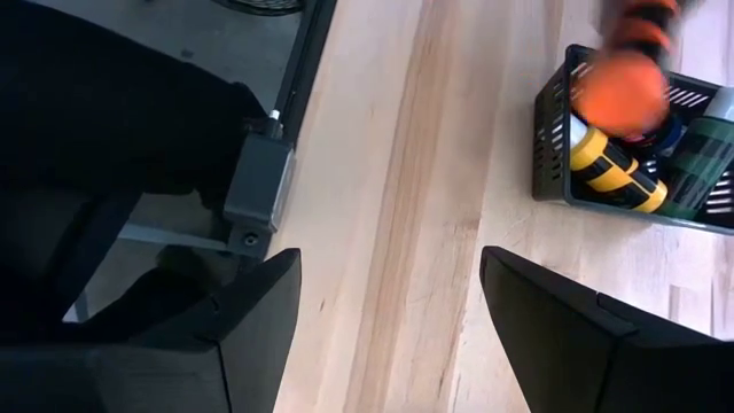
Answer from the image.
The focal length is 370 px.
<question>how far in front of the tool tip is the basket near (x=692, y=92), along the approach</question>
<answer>19.0 centimeters along the approach axis.</answer>
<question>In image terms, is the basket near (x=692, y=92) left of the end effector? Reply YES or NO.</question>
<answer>NO.</answer>
